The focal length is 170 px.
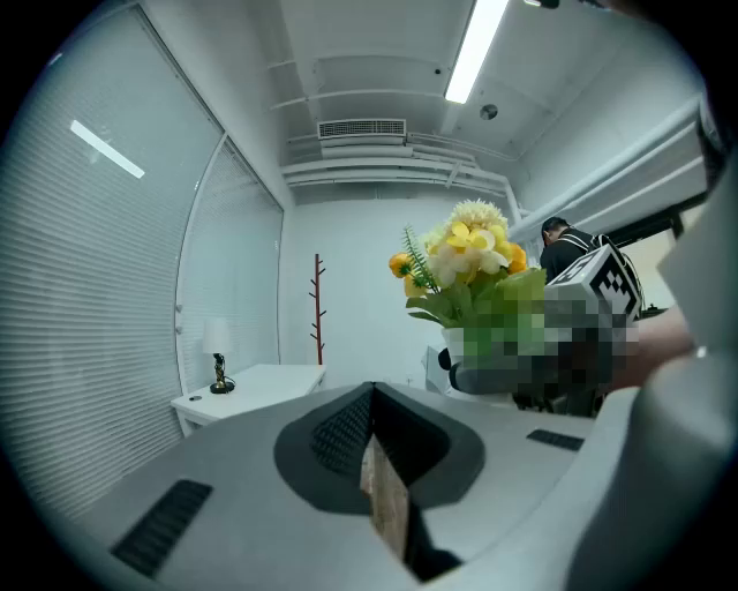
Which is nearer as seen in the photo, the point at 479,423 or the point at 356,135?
the point at 479,423

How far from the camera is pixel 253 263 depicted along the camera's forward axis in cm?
130.5

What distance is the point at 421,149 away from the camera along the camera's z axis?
66.78 inches

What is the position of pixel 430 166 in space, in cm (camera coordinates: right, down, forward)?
(70.5, -149.6, 170.6)

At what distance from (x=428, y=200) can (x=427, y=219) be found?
0.335 metres

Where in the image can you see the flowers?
(473, 260)

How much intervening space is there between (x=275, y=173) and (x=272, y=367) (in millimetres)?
1933

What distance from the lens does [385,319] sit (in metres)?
1.976

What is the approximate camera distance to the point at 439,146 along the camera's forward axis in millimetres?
1777

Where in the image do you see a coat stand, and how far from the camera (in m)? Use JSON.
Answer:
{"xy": [317, 306], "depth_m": 1.572}

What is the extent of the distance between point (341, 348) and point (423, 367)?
983 mm

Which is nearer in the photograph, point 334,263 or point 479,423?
point 479,423

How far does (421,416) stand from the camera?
2.58 inches

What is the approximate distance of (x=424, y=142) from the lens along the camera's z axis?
5.680 ft

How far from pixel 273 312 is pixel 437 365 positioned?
174.9 cm

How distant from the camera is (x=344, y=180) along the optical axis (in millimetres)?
1903

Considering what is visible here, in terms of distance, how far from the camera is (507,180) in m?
1.728

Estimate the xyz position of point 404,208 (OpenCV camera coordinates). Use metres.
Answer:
(0.454, -1.158, 2.170)

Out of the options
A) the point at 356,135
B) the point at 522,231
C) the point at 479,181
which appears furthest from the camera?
the point at 479,181

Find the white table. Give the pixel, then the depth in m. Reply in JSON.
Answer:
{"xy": [249, 388], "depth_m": 0.768}
